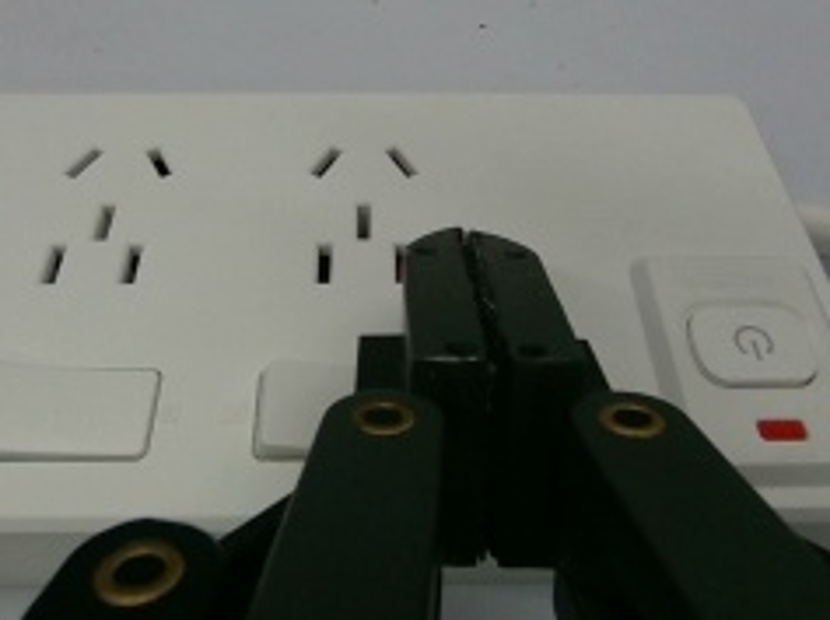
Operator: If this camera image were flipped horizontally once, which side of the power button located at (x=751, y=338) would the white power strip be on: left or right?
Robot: right
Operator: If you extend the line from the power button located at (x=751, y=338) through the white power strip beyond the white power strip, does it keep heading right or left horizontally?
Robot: left
